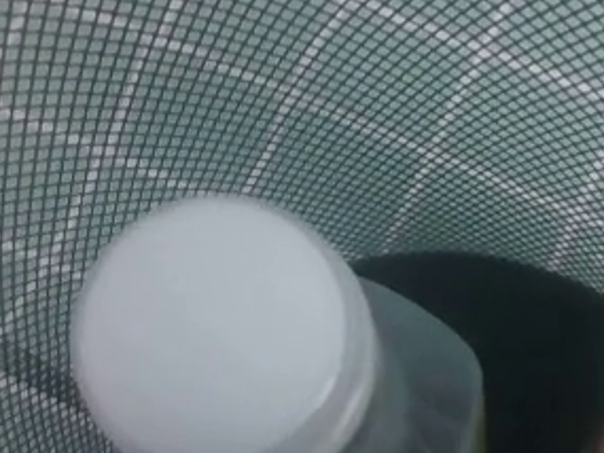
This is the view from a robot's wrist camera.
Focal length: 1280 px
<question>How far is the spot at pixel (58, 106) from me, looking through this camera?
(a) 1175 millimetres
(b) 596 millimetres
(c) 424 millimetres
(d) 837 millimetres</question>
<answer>c</answer>
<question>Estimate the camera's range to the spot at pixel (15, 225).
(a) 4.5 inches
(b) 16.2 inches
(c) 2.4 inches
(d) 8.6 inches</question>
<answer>b</answer>
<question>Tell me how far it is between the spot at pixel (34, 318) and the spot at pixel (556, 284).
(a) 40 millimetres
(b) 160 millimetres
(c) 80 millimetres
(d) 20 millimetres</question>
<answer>b</answer>
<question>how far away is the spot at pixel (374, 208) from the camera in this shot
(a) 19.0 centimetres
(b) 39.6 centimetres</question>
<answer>b</answer>
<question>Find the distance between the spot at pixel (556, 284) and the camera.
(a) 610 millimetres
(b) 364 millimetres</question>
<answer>b</answer>
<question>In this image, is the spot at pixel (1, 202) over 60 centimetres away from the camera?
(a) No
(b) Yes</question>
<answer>a</answer>
